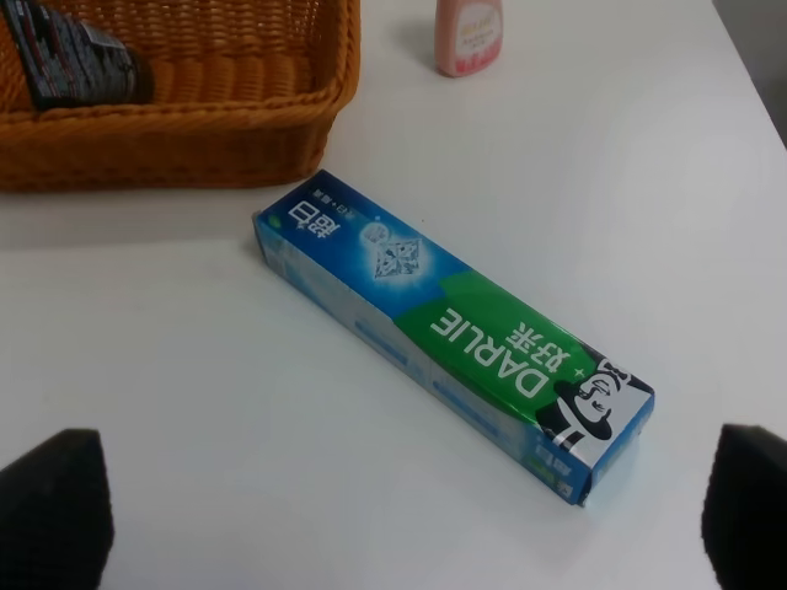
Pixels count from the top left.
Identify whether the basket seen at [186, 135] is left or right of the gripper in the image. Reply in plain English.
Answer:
With the gripper as reference, the basket seen at [186, 135] sits to the left.
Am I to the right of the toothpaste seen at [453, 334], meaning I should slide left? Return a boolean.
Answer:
False
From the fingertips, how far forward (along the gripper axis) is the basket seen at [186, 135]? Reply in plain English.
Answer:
Ignoring sideways offset, the basket seen at [186, 135] is ahead of the fingertips along the approach axis by 350mm.
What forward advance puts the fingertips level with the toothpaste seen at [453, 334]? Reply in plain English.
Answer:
In the gripper's forward direction, the gap from the tips to the toothpaste seen at [453, 334] measures 246mm.
